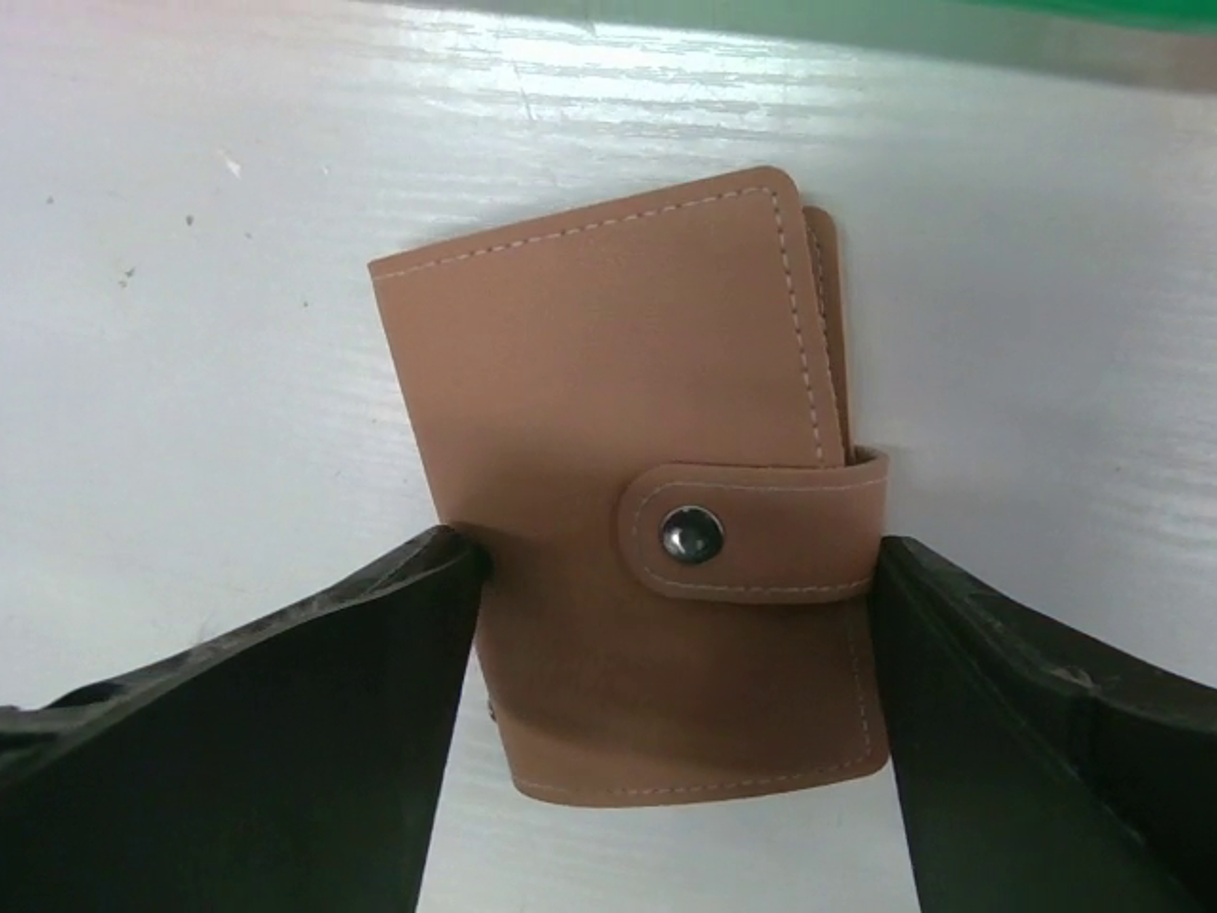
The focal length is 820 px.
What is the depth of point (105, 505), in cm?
17.3
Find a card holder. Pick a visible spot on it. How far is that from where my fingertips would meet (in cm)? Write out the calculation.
Where the fingertips would meet: at (670, 554), depth ≈ 14.9 cm
Card holder: at (620, 350), depth ≈ 13.4 cm
Forward = object depth - fingertip depth = 13.4 - 14.9 = -1.5 cm
Right of the fingertips ≈ -0.8 cm
Down from the fingertips ≈ -3.5 cm
Distance = √(forward² + right² + down²) = √((-1.5)² + (-0.8)² + (-3.5)²) = 3.9 cm
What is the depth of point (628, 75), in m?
0.136
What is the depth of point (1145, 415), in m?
0.141
